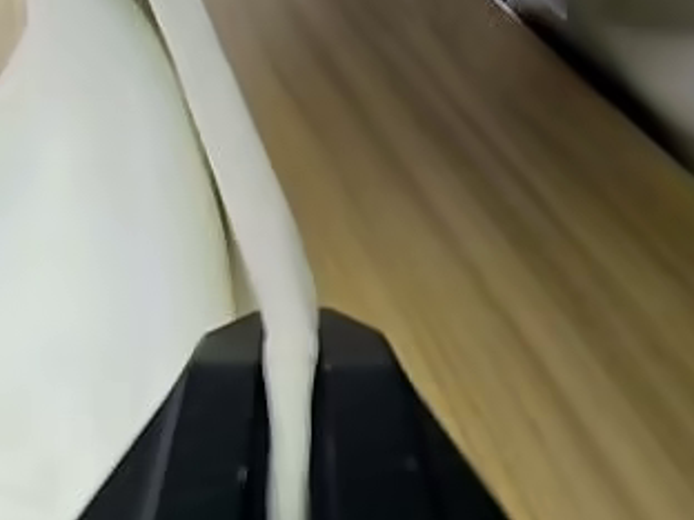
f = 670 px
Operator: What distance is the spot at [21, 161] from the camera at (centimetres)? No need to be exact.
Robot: The camera is 18 cm from the spot at [21, 161].
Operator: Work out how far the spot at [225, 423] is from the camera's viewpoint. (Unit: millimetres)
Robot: Depth: 68 mm.
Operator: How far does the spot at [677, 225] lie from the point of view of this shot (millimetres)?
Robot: 131 mm.
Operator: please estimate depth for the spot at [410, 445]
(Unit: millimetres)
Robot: It's 67 mm away.
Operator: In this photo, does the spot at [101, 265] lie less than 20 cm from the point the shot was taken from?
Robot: Yes.
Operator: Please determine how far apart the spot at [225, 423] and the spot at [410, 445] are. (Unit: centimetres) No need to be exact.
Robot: That's roughly 2 cm.
